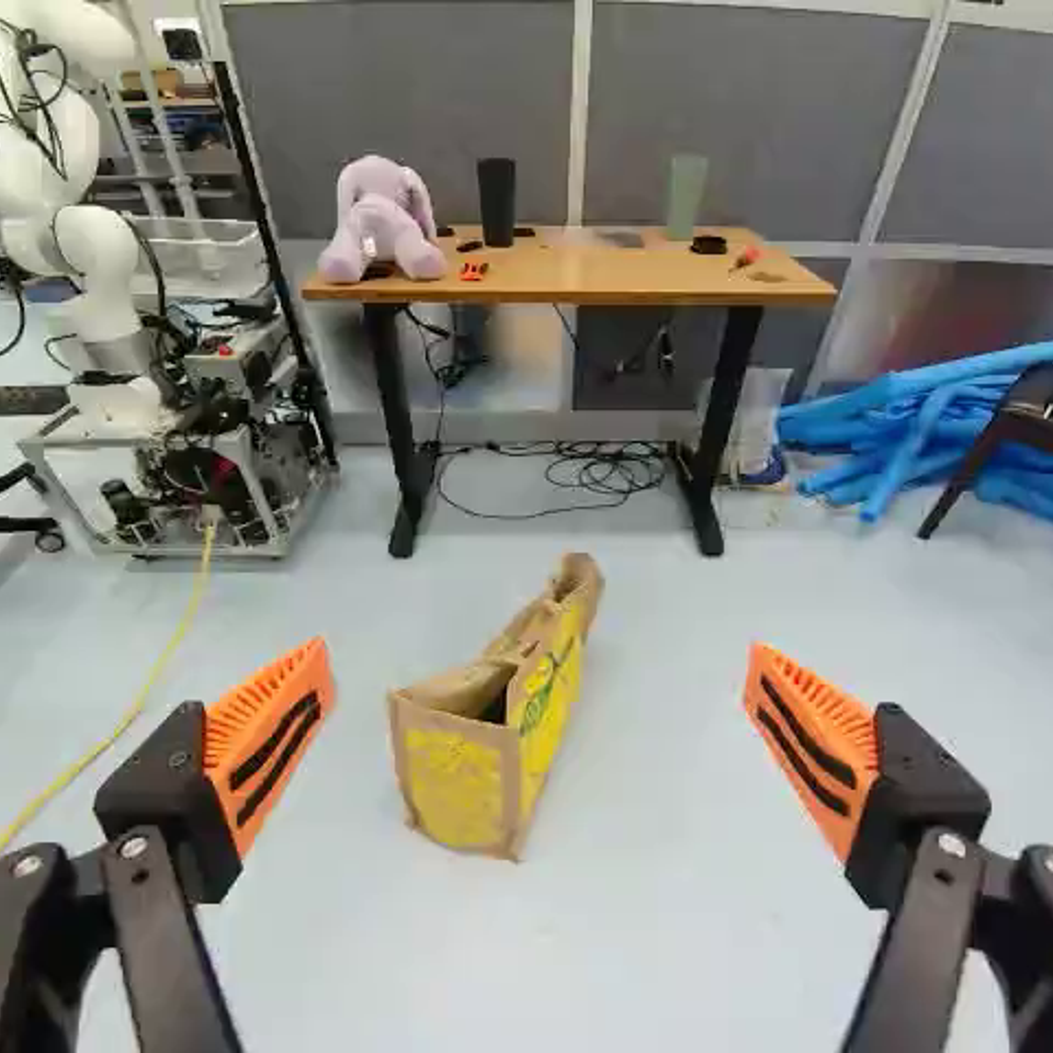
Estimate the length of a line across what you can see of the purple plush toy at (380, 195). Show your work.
Real size ~ 21.1 cm
Edge pixels: (379, 156), (382, 263)
Size in the image = sqrt((382 - 379)**2 + (263 - 156)**2) = 107 px
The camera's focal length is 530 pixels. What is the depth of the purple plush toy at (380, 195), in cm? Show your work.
Depth = focal length * real size / size in the image = 530 * 21.1 / 107 = 104.5 cm
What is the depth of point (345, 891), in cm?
86.4
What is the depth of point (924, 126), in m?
1.338
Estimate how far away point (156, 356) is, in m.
1.163
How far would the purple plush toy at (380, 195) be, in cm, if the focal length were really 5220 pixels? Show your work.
Depth = focal length * real size / size in the image = 5220 * 21.1 / 107 = 1029.4 cm
